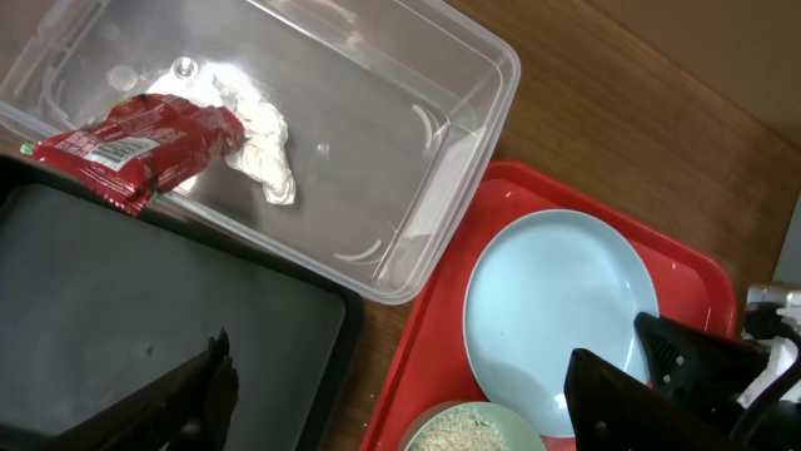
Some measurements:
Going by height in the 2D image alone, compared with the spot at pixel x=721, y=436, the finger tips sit higher.
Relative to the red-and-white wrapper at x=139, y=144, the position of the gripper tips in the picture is lower.
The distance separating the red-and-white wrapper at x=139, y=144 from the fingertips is 188 mm.
